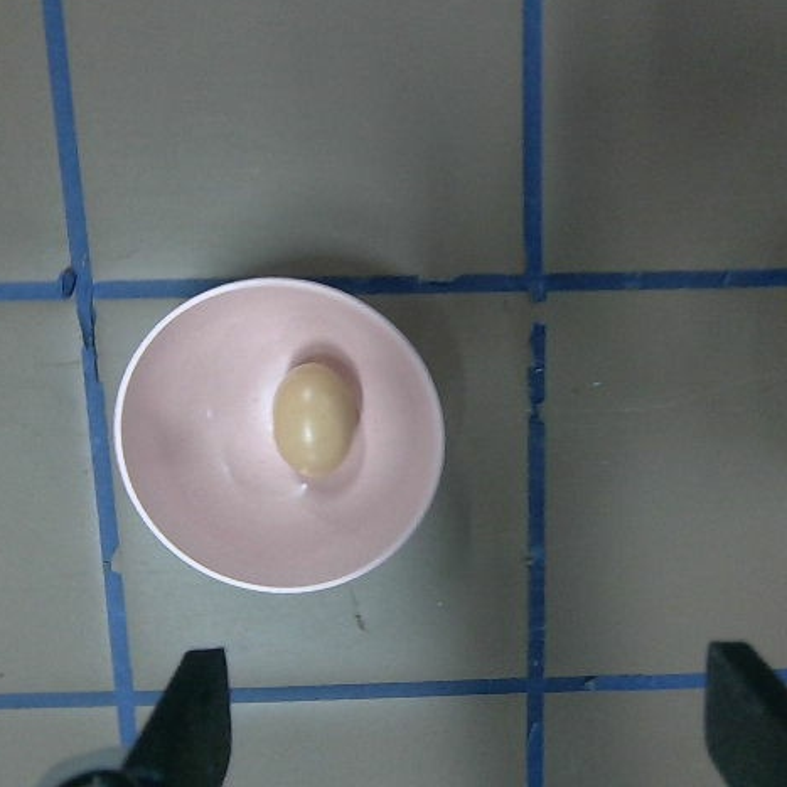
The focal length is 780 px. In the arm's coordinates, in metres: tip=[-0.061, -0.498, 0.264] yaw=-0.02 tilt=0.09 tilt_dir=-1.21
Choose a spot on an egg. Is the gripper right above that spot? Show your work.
Egg: at (315, 408)
Going straight down, the gripper lands at: (410, 413)
Gap right in the image ≈ -0.047 m
Gap up in the image ≈ 0.003 m
Image right, in the arm's axes = (cos(yaw), sin(yaw)) = (cos(-0.02), sin(-0.02)) = (1.000, -0.020)
Image up, in the arm's axes = (-sin(yaw), cos(yaw)) = (0.020, 1.000)
Move = gap right × image right + gap up × image up = -0.047 × (1.000, -0.020) + 0.003 × (0.020, 1.000) = (-0.047, 0.004) m
Target = tip + move = (-0.061, -0.498) + (-0.047, 0.004) = (-0.108, -0.494) m
Length of the move = √((-0.047)² + 0.004²) = 0.047 m
Lined up (within 0.02 m)? 0.047 ≥ 0.02, so no
